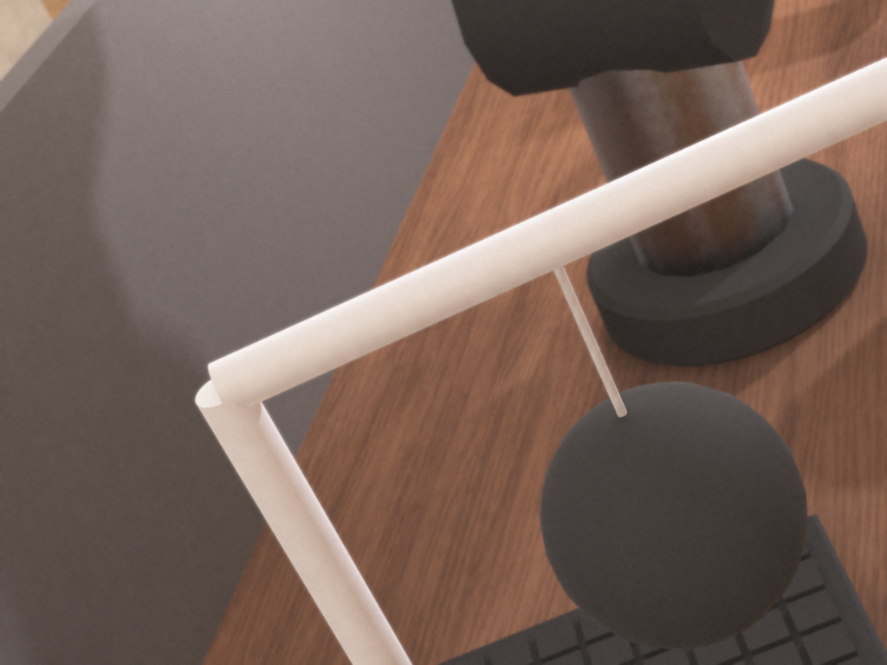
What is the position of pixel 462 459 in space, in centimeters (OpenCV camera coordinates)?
(0.9, 6.1, 82.9)

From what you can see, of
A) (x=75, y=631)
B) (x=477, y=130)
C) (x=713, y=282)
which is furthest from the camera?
(x=477, y=130)

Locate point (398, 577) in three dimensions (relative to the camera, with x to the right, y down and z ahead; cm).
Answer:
(-2.0, 11.0, 77.5)

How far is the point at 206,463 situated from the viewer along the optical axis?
81.4 cm

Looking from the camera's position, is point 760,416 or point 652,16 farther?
point 652,16

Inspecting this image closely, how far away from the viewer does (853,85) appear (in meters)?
0.326

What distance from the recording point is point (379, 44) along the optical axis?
107.6cm

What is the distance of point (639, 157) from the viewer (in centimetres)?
78.0

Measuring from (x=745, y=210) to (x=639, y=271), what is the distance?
65 millimetres

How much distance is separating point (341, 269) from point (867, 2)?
1.193 feet

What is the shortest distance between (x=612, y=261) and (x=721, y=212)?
7.7 centimetres

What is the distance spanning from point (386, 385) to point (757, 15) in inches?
11.10

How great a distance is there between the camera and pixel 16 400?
697mm

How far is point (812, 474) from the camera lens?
71.9 cm

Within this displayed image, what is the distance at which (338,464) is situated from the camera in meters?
0.869

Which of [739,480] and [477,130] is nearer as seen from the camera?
[739,480]

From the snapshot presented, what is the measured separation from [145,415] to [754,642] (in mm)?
297

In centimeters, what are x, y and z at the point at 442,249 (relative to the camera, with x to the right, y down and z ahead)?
(-0.1, -4.8, 100.9)

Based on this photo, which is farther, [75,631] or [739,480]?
[75,631]

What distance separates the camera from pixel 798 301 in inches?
31.10

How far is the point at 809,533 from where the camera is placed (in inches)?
26.39

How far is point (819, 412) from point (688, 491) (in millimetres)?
424

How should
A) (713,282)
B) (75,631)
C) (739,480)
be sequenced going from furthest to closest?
(713,282) > (75,631) > (739,480)
